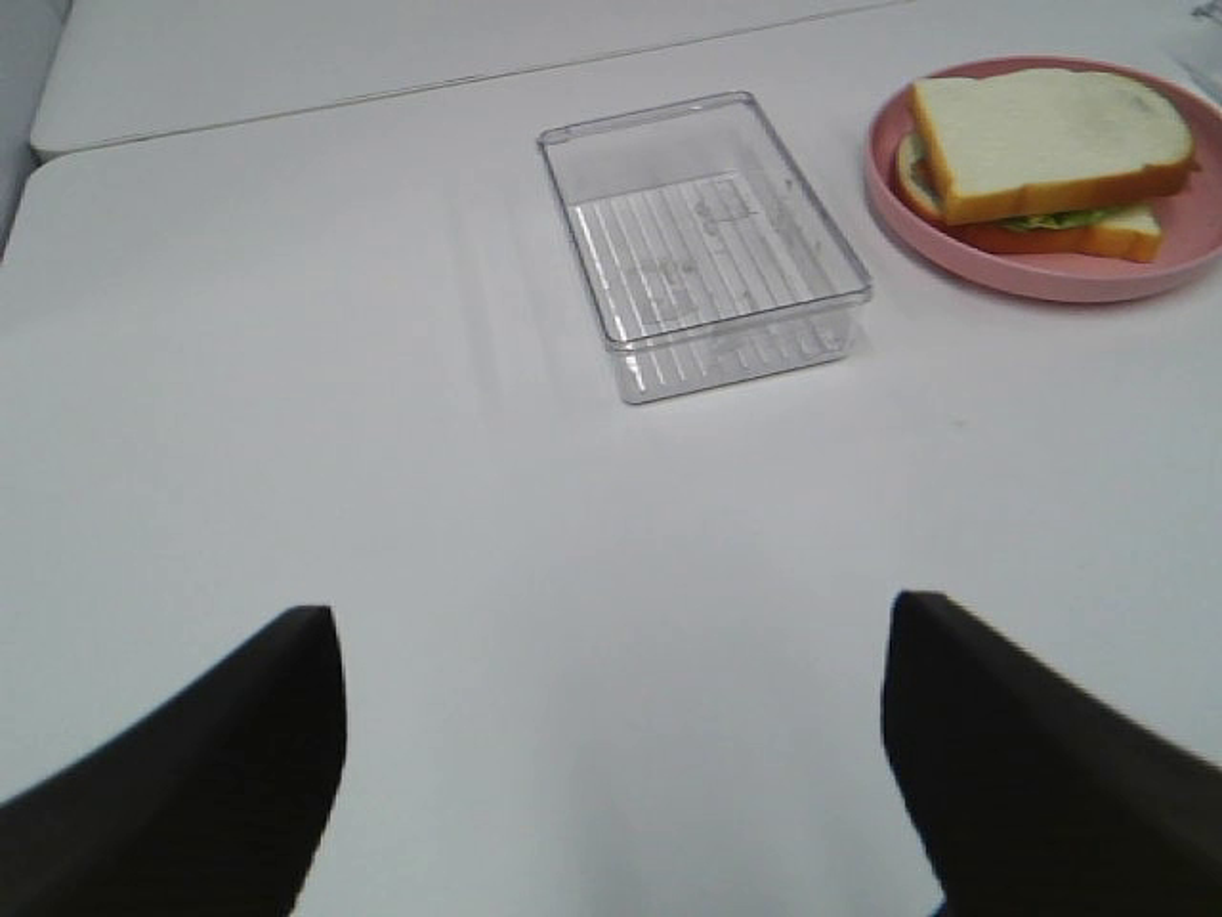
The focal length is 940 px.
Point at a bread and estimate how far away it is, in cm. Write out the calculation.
Location: (1041, 138)
Edge pixels: (929, 153), (1182, 121)
Apparent size = sqrt((1182 - 929)**2 + (153 - 121)**2) = 255 px
Real size ~ 13.3 cm
Depth = focal length * real size / apparent size = 940 * 13.3 / 255 = 49.0 cm
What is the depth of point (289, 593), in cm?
41.9
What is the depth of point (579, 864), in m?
0.337
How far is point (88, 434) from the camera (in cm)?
48.9
